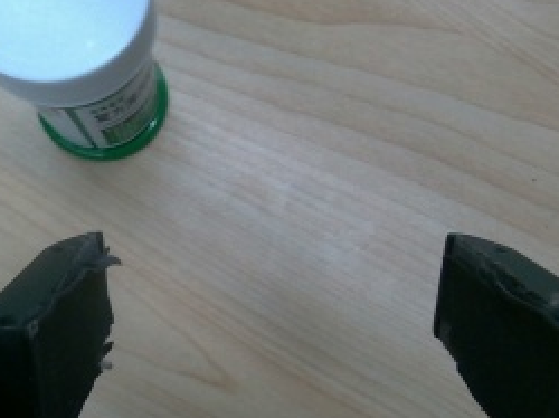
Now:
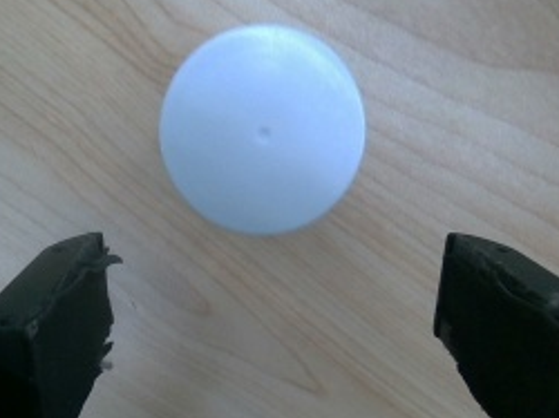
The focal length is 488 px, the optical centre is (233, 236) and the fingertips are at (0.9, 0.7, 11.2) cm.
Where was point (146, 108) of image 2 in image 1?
[2, 94]
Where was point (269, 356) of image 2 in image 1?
[160, 345]
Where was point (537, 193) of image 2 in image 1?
[403, 128]
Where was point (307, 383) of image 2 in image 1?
[210, 374]
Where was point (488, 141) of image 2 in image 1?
[340, 86]
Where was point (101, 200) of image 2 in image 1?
out of view
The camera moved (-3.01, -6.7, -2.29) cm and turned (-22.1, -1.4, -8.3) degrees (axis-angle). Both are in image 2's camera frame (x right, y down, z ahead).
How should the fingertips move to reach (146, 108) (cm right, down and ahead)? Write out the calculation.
In image 1: (2, 94)
Lens distortion: small
Without the rotation = (2, 94) rotated by (22.1, 1.4, 8.3) degrees = (7, -188)
Parallax in y = -188 - 108 = -296 px
Pixels from centre = -188 - 236 = -424 px
Depth = (focal length * move down - pixels from centre * move ahead) / parallax = (488 * (-6.7) - (-424) * (-2.29)) / (-296) = (-3269.6 - 970.96) / (-296) = -4240.56 / (-296) = 14.3 cm
Right of the camera = (x - centre x) * depth / focal length = (146 - 233) * 14.3 / 488 = -2.5 cm
Down from the camera = (y - centre y) * depth / focal length = (108 - 236) * 14.3 / 488 = -3.8 cm
Offset = (right, down, depth) - fingertips = (-2.5, -3.8, 14.3) - (0.9, 0.7, 11.2) = (-3.4, -4.5, 3.1) cm
If I closed now, would that point be between the fingertips? no
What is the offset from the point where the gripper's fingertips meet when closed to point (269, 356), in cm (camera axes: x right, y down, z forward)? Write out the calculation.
In image 1: (160, 345)
Lens distortion: small
Without the rotation = (160, 345) rotated by (22.1, 1.4, 8.3) degrees = (172, 144)
Parallax in y = 144 - 356 = -212 px
Pixels from centre = 144 - 236 = -92 px
Depth = (focal length * move down - pixels from centre * move ahead) / parallax = (488 * (-6.7) - (-92) * (-2.29)) / (-212) = (-3269.6 - 210.68) / (-212) = -3480.28 / (-212) = 16.4 cm
Right of the camera = (x - centre x) * depth / focal length = (269 - 233) * 16.4 / 488 = 1.2 cm
Down from the camera = (y - centre y) * depth / focal length = (356 - 236) * 16.4 / 488 = 4.0 cm
Offset = (right, down, depth) - fingertips = (1.2, 4.0, 16.4) - (0.9, 0.7, 11.2) = (0.3, 3.3, 5.2) cm
If I closed now, would that point be between the fingertips? no
